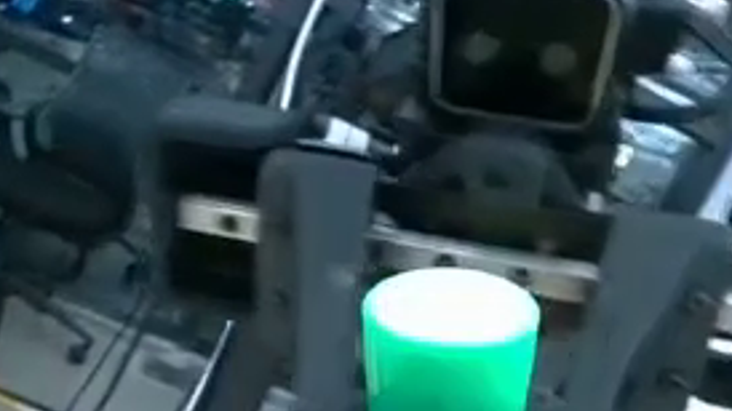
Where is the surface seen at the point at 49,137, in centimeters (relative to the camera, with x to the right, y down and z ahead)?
(-102.7, -21.7, 283.1)

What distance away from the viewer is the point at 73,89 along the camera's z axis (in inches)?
112.56

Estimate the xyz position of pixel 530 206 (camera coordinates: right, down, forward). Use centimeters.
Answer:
(4.7, 0.1, 24.8)

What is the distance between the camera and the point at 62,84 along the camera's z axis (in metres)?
3.079

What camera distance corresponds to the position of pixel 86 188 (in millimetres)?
2805

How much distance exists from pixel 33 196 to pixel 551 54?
8.663ft

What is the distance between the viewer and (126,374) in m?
2.791

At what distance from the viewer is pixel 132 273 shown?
324.3cm

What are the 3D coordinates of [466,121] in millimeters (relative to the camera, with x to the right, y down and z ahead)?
(28, -23, 244)

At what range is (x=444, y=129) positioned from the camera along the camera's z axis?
0.248m

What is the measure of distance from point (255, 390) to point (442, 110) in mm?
418

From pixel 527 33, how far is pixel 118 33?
296.7cm

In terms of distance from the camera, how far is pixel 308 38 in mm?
1092

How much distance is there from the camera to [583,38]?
0.220 metres

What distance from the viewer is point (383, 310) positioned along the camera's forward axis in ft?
0.312
